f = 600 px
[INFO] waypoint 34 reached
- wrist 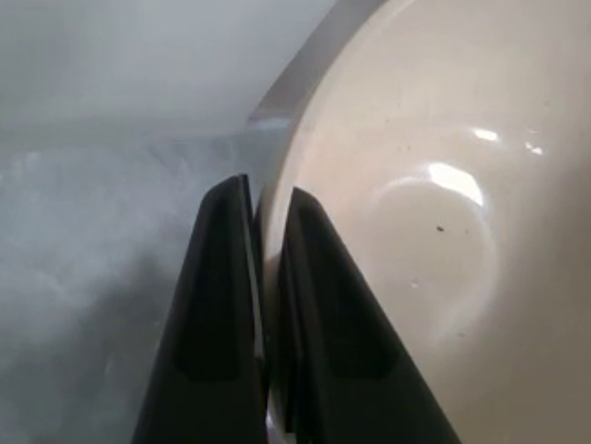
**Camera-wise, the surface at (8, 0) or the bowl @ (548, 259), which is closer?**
The bowl @ (548, 259)

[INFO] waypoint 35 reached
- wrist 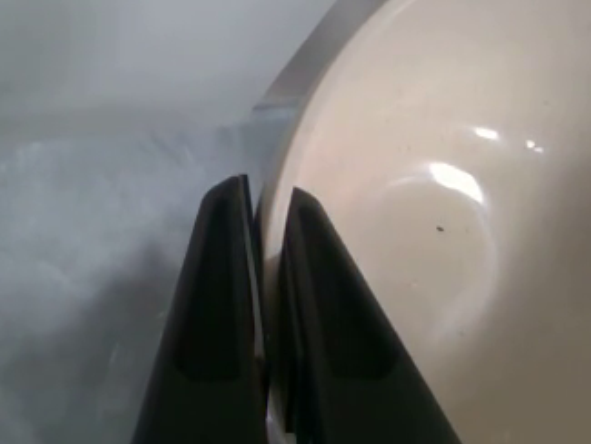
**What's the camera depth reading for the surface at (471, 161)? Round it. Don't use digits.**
Eighteen centimetres

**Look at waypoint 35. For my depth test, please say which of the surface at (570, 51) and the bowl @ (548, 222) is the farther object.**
The bowl @ (548, 222)

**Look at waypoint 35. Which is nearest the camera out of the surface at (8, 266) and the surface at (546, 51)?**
The surface at (546, 51)

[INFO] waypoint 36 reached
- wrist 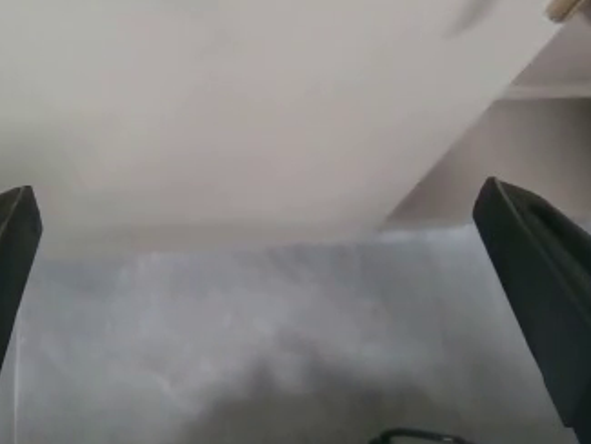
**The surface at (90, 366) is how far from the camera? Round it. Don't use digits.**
Seventy centimetres

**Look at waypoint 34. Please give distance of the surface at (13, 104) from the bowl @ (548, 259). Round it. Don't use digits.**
Forty-four centimetres

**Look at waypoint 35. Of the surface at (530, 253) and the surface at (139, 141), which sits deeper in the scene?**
The surface at (139, 141)

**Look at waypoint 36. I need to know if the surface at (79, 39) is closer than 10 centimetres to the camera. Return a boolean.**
False

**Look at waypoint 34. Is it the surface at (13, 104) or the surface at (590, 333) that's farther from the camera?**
The surface at (13, 104)

